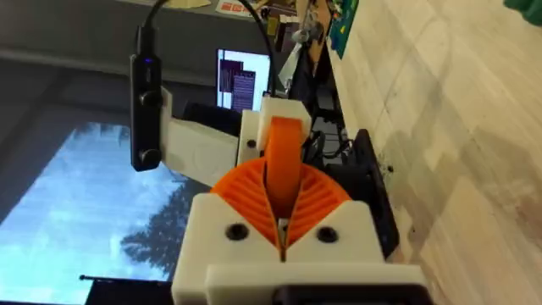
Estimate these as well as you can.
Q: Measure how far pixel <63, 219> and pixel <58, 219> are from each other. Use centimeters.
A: Somewhere around 3.1 cm.
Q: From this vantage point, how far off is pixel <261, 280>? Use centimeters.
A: 8.3 cm, roughly.
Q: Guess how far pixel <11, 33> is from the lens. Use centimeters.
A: That's 297.4 cm.
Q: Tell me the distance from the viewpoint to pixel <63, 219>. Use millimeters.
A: The camera is 2174 mm from pixel <63, 219>.
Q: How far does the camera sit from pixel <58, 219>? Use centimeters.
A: Close to 216.3 cm.
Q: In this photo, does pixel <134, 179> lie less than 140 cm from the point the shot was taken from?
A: no
